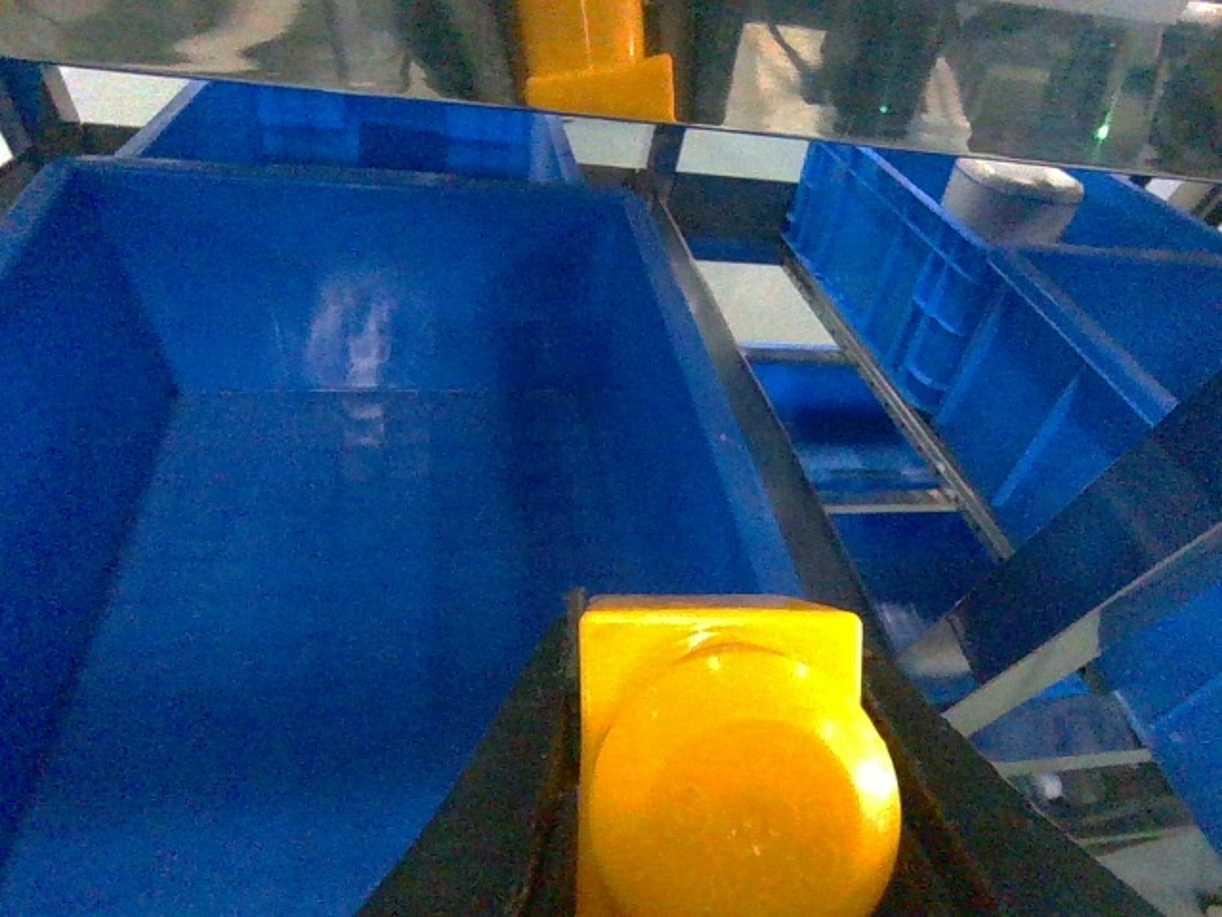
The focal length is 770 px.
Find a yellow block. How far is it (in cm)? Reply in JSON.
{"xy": [739, 793], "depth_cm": 6.5}
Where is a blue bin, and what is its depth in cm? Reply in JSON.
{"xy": [333, 421], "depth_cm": 56.7}
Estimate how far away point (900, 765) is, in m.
0.070
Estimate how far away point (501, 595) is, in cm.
48.1
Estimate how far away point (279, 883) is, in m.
0.344
